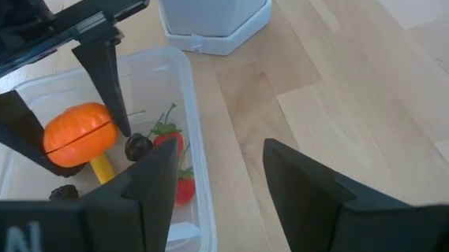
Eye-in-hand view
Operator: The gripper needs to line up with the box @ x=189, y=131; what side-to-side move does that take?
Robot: 1.4 cm left
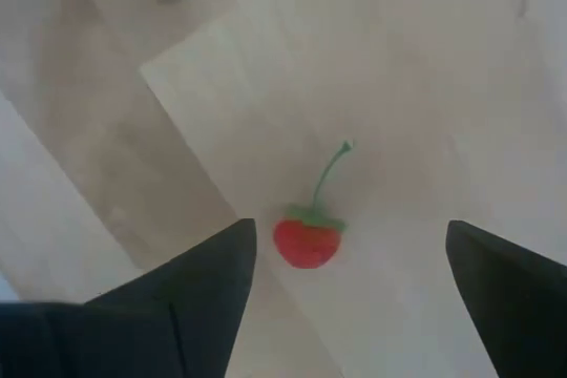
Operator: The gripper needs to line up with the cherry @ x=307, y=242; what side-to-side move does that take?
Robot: 1.5 cm left
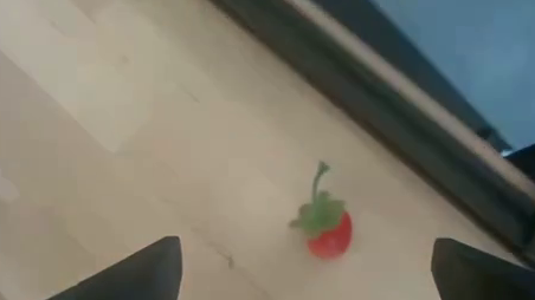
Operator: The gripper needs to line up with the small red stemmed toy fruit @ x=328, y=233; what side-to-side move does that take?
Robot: 1.9 cm right
